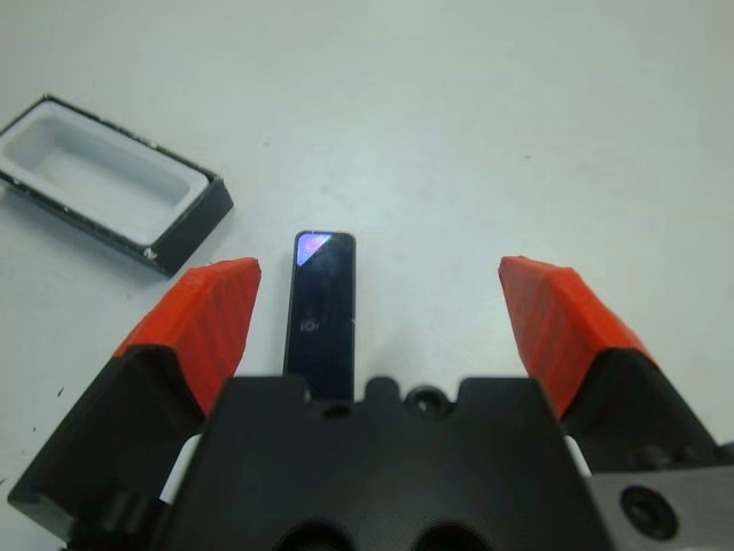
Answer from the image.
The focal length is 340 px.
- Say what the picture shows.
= A gripper is open above a pale surface, with a dark, slim rectangular object between its fingers and an open box to the left.
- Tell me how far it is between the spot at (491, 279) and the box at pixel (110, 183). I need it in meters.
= 0.191
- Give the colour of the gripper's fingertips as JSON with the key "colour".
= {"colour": "red-orange"}
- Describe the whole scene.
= A black gripper with two red-orange fingertips reaches in from the bottom of the view over a pale, slightly marked surface. A slim, dark, glossy object with a purple-blue patch at one corner lies between the fingers. At the upper left is an open rectangular box with dark outer sides and a white interior.
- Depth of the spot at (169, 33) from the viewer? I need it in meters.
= 0.209
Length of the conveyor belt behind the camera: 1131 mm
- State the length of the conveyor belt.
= 1131 mm
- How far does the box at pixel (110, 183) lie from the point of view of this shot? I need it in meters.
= 0.164
